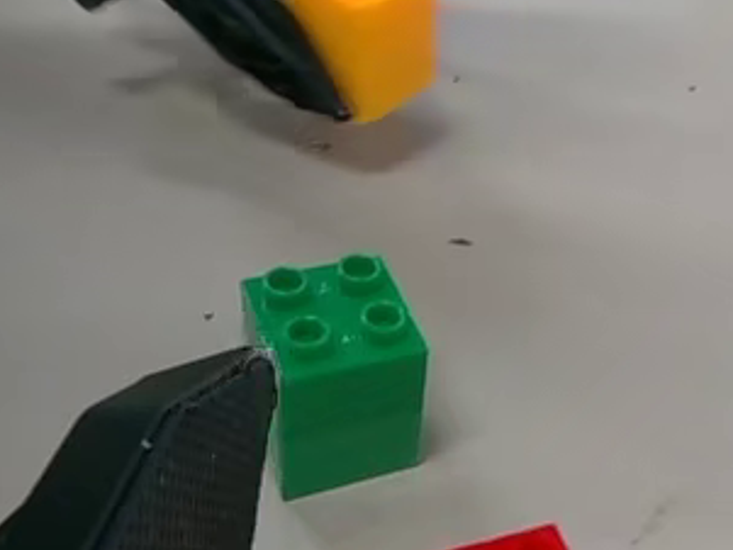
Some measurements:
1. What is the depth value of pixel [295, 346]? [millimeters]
About 186 millimeters
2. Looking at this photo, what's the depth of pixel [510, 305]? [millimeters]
About 252 millimeters
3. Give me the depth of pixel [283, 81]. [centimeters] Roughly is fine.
About 28 centimeters
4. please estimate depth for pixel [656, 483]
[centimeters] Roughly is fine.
About 21 centimeters
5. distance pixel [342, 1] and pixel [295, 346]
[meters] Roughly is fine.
About 0.11 meters
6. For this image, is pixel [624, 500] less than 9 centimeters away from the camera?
Nope
